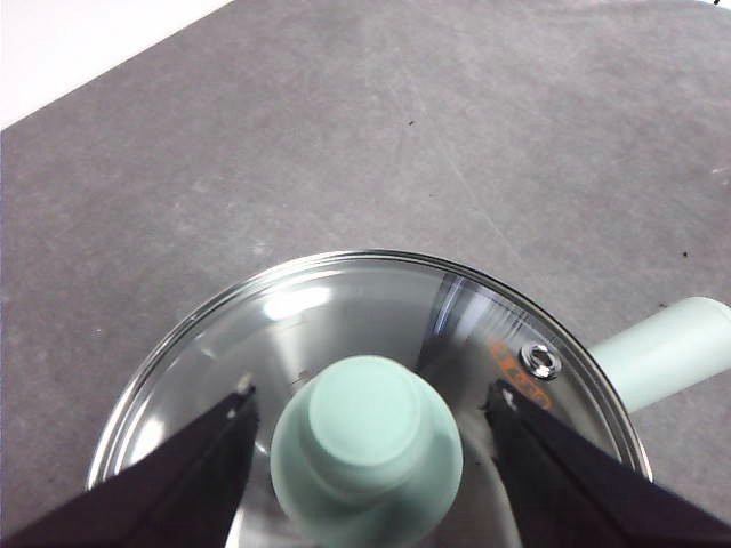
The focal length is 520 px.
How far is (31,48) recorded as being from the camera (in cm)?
45.1

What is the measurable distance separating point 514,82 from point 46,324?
437 millimetres

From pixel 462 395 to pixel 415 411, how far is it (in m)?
0.05

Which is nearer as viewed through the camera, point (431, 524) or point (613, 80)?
point (431, 524)

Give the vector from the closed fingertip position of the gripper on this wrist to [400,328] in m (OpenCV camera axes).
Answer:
(0.008, -0.011, 0.059)

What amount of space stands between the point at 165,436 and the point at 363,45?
478 millimetres

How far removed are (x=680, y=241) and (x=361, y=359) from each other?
343 mm

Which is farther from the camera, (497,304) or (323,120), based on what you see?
(323,120)

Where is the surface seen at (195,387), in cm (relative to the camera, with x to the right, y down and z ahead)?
(-5.6, 3.6, 16.5)

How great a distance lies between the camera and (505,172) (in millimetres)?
424

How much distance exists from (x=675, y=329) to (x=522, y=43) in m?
0.42

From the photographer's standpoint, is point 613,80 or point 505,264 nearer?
point 505,264

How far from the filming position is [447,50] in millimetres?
526

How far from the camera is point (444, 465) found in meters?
0.13

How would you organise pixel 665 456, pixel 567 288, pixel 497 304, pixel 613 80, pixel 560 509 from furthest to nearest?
pixel 613 80 > pixel 567 288 > pixel 665 456 > pixel 497 304 > pixel 560 509

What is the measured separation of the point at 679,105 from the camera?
470 millimetres

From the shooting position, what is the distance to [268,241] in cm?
38.3

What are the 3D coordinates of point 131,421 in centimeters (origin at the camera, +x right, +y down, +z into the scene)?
(-7.2, 4.4, 15.5)

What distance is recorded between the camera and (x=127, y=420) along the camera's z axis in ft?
0.51

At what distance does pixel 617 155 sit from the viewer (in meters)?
0.43

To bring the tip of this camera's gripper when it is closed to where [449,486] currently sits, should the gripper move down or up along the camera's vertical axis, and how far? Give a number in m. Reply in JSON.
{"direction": "down", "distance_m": 0.023}

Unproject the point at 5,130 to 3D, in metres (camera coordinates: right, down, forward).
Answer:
(-0.329, -0.128, 0.462)

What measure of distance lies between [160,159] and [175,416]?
332 mm

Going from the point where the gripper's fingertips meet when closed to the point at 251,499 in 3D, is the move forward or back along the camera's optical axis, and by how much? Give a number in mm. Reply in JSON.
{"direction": "forward", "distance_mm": 26}

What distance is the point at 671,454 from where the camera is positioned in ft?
0.96

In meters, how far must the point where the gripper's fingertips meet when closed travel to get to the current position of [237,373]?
0.07

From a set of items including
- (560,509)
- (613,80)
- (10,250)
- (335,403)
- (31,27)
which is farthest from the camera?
(613,80)
